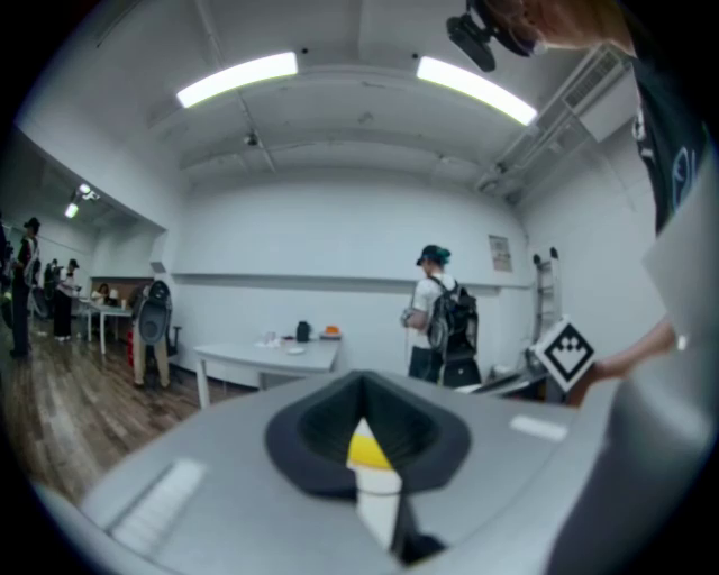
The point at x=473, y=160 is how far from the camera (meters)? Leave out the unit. 1.78
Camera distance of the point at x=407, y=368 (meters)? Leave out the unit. 1.86
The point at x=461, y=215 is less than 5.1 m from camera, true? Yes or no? yes
